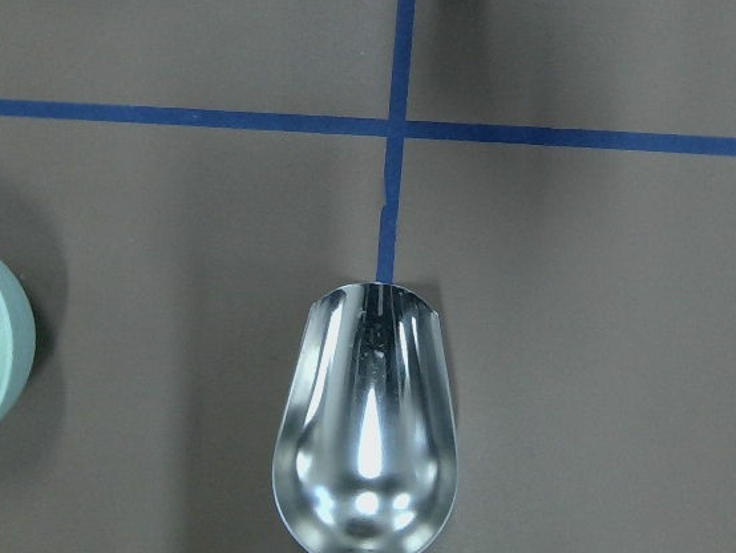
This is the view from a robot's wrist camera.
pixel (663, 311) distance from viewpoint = 14 inches
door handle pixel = no door handle visible
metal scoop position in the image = (363, 424)
